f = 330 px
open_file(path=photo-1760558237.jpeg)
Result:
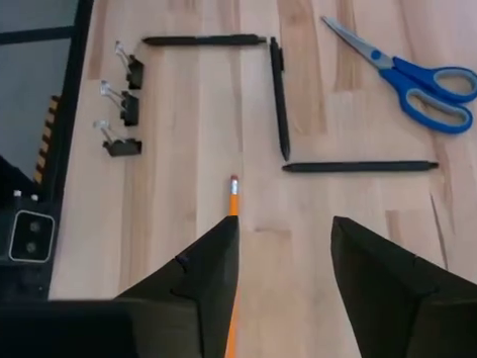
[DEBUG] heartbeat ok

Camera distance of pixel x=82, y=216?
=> 0.339 m
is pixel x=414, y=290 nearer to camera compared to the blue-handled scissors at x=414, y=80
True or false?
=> True
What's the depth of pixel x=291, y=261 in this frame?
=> 0.296 m
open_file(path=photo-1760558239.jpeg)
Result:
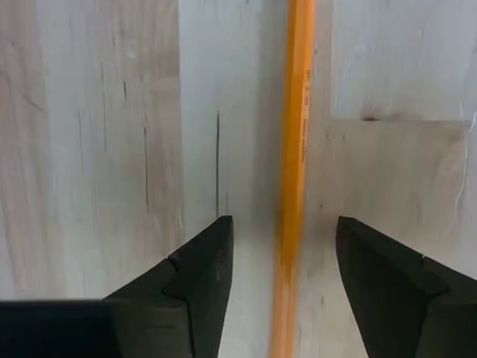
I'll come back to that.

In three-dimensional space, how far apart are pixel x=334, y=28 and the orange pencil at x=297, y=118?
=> 0.028 m
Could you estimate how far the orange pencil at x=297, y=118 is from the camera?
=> 0.097 m
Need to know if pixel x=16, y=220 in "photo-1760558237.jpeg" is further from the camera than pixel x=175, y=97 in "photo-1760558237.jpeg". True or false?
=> False
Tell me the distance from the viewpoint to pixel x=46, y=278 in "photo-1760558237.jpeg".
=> 0.323 m
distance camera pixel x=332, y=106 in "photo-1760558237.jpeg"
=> 0.334 m
